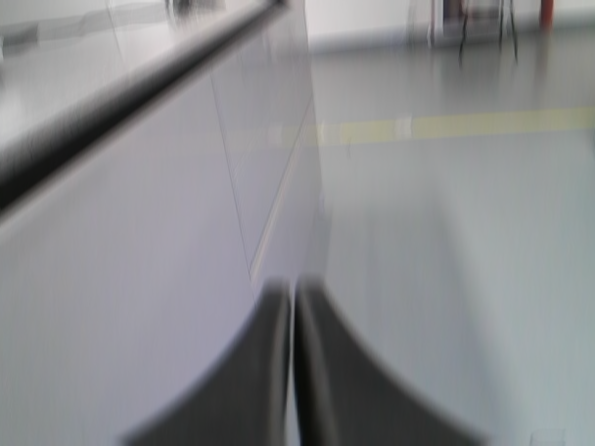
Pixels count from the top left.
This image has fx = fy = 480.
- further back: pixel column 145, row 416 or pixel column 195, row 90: pixel column 195, row 90
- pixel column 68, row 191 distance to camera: 0.40 m
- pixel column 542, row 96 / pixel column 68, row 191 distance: 3.20 m
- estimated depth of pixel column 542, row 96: 3.00 m
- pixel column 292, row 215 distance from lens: 1.28 m
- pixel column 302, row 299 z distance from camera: 0.11 m
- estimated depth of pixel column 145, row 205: 0.52 m
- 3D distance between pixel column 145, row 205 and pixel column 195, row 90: 0.23 m
